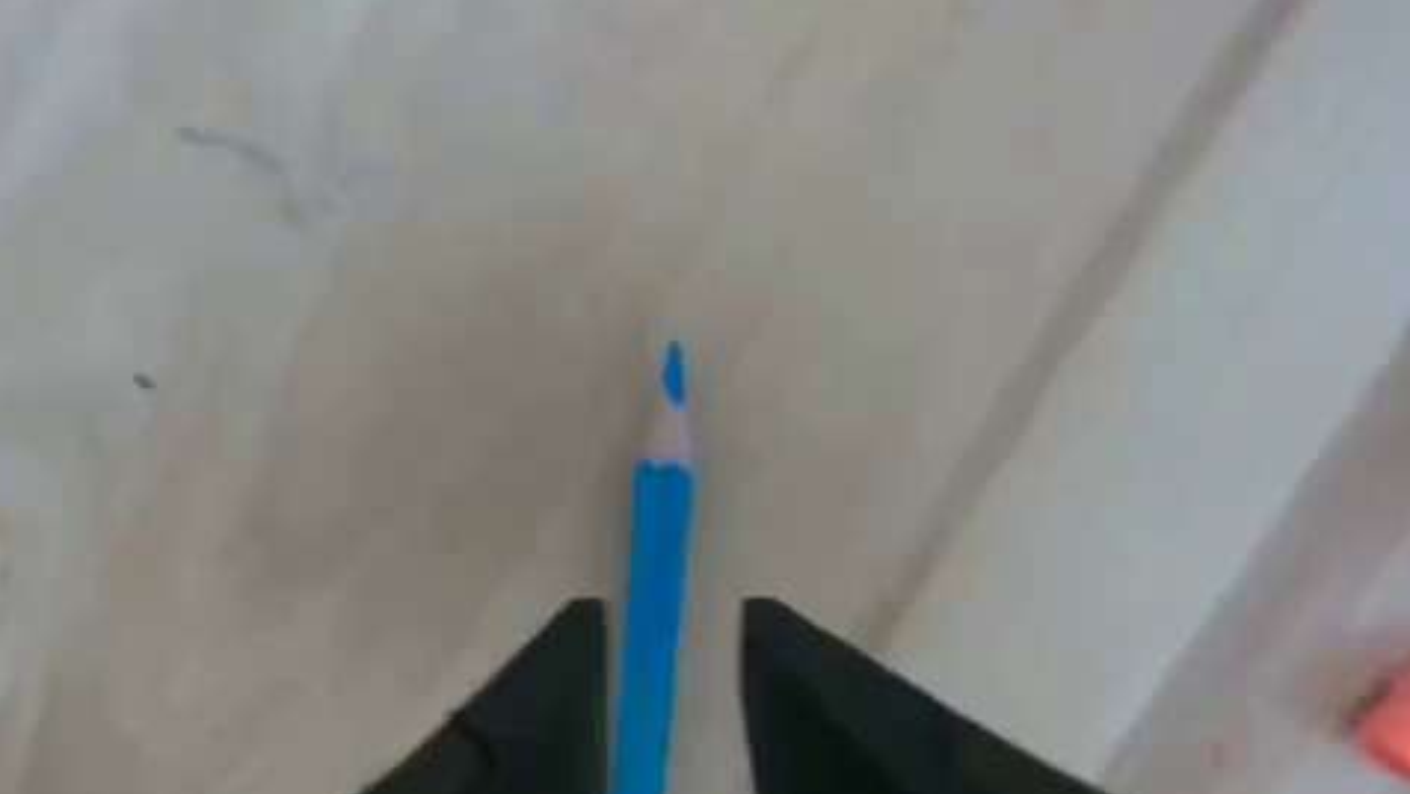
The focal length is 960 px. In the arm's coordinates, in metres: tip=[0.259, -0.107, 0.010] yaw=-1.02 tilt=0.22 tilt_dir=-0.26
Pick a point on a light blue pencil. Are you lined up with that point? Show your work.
Light blue pencil: pixel (656, 620)
Going straight down, the gripper lands at: (650, 605)
Offset right in the picture ≈ 0.001 m
Offset up in the picture ≈ -0.003 m
Picture right, in the arm's axes = (cos(yaw), sin(yaw)) = (cos(-1.02), sin(-1.02)) = (0.523, -0.852)
Picture up, in the arm's axes = (-sin(yaw), cos(yaw)) = (0.852, 0.523)
Move = offset right × picture right + offset up × picture up = 0.001 × (0.523, -0.852) + (-0.003) × (0.852, 0.523) = (-0.002, -0.002) m
Target = tip + move = (0.259, -0.107) + (-0.002, -0.002) = (0.257, -0.109) m
Length of the move = √((-0.002)² + (-0.002)²) = 0.003 m
Lined up (within 0.02 m)? 0.003 < 0.02, so yes
